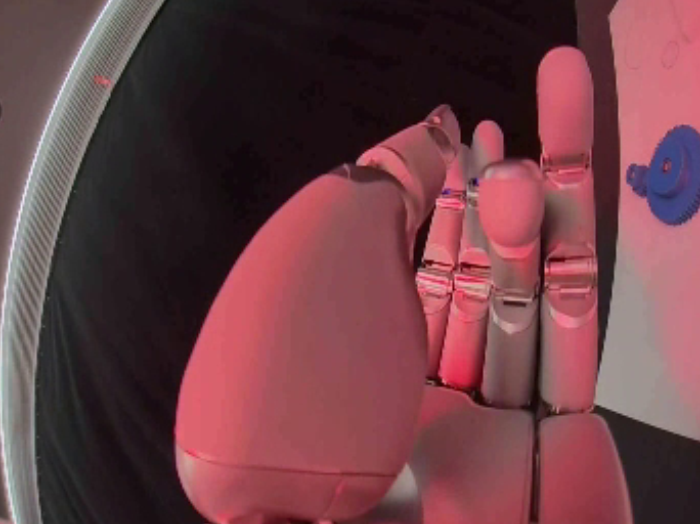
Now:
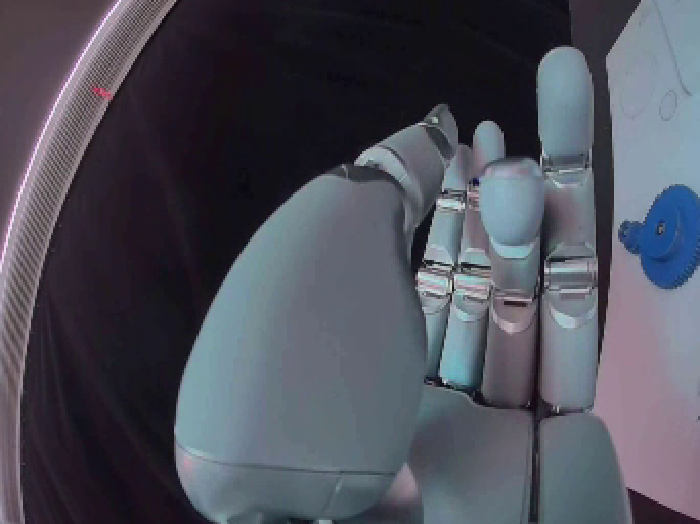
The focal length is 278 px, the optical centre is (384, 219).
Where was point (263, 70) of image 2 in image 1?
[266, 47]
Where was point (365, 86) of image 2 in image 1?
[369, 57]
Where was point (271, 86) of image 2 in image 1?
[275, 62]
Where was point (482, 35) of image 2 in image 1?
[484, 4]
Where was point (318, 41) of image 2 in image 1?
[320, 16]
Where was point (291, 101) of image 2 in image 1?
[296, 75]
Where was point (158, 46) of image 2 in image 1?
[159, 32]
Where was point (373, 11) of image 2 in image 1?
out of view
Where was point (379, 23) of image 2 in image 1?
out of view
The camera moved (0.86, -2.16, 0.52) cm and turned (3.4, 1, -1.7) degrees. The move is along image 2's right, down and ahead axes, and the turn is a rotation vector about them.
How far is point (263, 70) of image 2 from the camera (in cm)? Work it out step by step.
Same point in image 1: (266, 47)
Lens distortion: too large to triangulate
Depth ≈ 73.8 cm
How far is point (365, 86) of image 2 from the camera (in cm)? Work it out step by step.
Same point in image 1: (369, 57)
Lens distortion: too large to triangulate
Depth ≈ 67.8 cm
